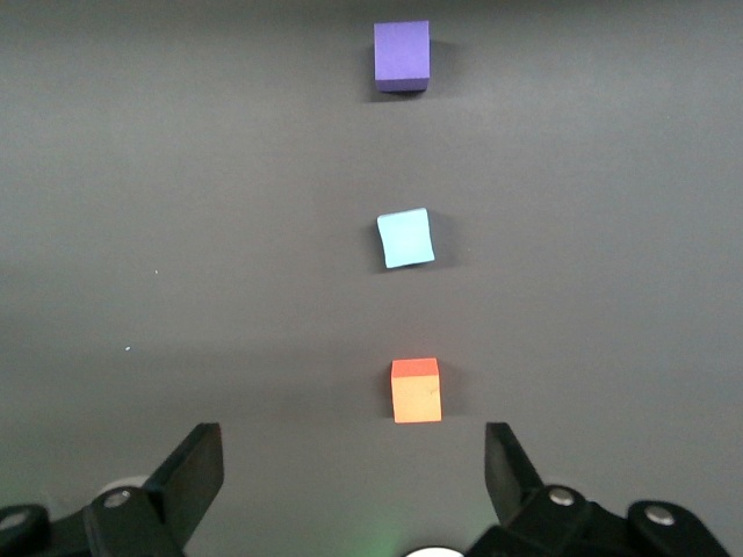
- Once the picture is rotated 180 degrees, which would have the smaller top-origin y pixel value, the orange block near (416,389) or the sky-blue cube near (403,231)? Format: JSON
- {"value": "the orange block"}
- In pixel coordinates where y counts downward from the top row, which of the purple block near (401,43) or the orange block near (416,389) has the larger y value? Format: JSON
- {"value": "the orange block"}
